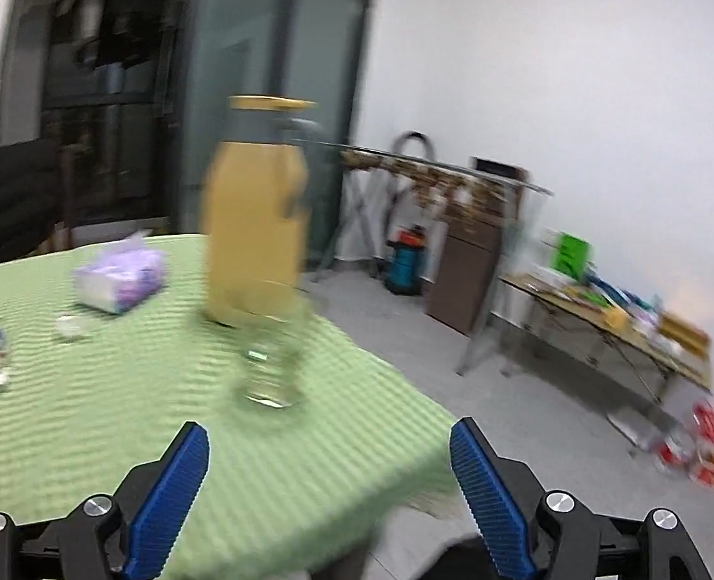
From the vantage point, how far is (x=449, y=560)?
47.7 cm

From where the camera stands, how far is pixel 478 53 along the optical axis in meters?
2.194

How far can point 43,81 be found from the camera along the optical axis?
88.04 inches

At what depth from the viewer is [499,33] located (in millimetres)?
2041

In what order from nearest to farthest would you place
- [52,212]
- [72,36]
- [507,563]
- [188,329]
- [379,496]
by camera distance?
[507,563], [379,496], [188,329], [52,212], [72,36]

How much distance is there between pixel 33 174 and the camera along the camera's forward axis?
2.889 feet

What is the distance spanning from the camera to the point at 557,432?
4.972ft

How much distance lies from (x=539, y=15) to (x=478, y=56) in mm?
528

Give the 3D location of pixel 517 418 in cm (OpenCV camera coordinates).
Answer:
(72.1, 55.5, 158.9)

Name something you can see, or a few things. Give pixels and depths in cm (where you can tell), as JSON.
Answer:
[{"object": "purple tissue pack", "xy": [122, 281], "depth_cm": 48.4}, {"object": "tall yellow jug", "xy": [257, 230], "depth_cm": 47.6}, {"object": "small white scrap", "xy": [70, 327], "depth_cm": 43.7}, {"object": "clear glass", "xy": [269, 371]}]

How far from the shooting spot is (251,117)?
1.461 ft

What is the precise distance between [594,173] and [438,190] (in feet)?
2.969

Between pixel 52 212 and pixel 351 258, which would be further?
pixel 351 258

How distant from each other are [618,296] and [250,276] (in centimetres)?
192.8

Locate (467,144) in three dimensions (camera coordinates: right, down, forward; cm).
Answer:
(73.4, -96.6, 242.2)

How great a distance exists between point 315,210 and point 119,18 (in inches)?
88.25

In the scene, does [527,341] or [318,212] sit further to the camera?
[318,212]

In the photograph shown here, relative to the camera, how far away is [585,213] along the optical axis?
6.241ft
